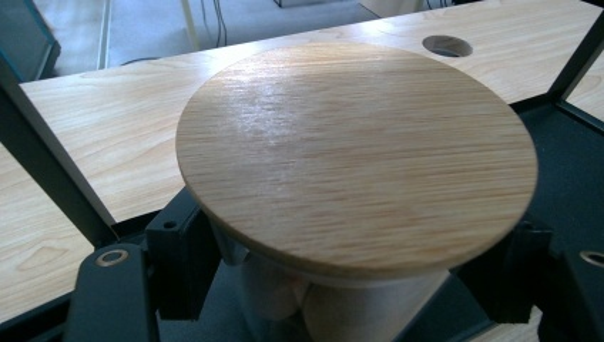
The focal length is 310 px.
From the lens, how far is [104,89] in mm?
270

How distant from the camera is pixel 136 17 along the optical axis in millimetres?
1985

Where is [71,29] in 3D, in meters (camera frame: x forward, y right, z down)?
(1.857, -1.392, -0.863)

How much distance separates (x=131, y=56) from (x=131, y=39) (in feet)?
0.739

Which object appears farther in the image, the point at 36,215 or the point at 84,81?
the point at 84,81

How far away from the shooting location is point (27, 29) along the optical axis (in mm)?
1584

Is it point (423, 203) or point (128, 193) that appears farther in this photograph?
point (128, 193)

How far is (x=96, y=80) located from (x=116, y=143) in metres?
0.100

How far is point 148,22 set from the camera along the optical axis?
1.936m

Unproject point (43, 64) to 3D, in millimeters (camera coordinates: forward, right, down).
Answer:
(1552, -1307, -541)

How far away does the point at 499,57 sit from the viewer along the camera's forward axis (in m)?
0.304

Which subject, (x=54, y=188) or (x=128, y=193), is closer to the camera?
(x=54, y=188)

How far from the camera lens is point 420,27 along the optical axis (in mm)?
344

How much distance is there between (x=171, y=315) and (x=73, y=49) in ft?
7.030

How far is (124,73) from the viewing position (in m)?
0.287

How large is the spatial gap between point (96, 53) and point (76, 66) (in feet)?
0.474

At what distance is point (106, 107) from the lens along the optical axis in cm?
25.1
